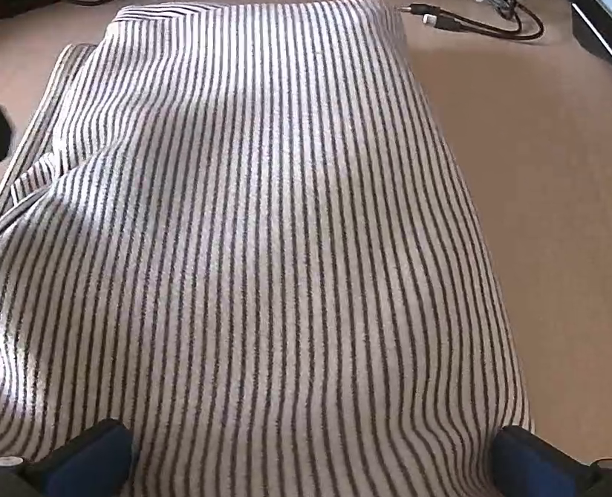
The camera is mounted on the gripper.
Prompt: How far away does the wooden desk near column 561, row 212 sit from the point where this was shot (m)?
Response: About 0.238 meters from the camera.

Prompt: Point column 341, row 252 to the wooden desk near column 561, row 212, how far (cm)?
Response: Somewhere around 13.6 centimeters.

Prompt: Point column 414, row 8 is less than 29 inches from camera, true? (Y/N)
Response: Y.

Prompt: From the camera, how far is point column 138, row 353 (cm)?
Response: It's 13.6 centimeters away.

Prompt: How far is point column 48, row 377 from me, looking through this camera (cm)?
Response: I'd say 12.7 centimeters.

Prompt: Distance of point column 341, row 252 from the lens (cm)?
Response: Depth: 15.9 centimeters.

